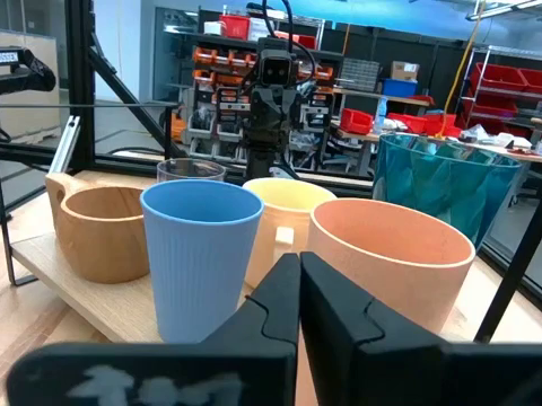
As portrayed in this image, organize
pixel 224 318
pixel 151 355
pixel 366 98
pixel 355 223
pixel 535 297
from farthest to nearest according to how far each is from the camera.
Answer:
pixel 366 98
pixel 535 297
pixel 224 318
pixel 355 223
pixel 151 355

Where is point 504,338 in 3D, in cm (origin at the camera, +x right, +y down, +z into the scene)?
(25.0, 14.6, 39.5)

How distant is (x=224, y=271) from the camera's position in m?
0.227

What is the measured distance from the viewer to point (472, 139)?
265.4 centimetres

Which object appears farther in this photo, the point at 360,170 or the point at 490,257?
the point at 360,170

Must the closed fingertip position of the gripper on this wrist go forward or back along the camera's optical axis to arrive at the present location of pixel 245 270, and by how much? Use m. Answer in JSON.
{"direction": "forward", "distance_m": 0.136}

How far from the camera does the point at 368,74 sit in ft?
14.253

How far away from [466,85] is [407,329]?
5.273m

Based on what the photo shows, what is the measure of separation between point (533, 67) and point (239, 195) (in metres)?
5.686

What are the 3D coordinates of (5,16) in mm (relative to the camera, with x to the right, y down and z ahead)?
(-2762, -1938, 3674)

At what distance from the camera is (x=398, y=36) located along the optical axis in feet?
14.512

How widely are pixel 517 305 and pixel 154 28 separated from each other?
5636mm

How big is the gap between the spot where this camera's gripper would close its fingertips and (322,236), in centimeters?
5.4

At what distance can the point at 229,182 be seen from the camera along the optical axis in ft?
2.467

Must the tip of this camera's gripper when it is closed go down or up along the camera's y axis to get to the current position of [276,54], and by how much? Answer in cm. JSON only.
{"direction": "up", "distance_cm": 24.6}

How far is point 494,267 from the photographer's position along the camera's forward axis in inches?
21.46

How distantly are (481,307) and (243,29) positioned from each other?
2.219 m

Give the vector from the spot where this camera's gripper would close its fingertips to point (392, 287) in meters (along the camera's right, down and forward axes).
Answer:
(0.041, 0.015, 0.038)

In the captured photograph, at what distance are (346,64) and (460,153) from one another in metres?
4.412

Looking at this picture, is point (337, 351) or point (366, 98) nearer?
point (337, 351)

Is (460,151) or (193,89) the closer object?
(460,151)

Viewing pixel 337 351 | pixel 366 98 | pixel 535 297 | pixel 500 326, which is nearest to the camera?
pixel 337 351

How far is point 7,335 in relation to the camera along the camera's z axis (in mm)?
299

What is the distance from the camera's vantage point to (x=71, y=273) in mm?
321

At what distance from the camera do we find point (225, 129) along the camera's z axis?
2.294 meters

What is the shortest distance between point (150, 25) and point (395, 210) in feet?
18.723

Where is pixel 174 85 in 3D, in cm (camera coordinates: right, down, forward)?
(-144.3, -175.5, 538.3)
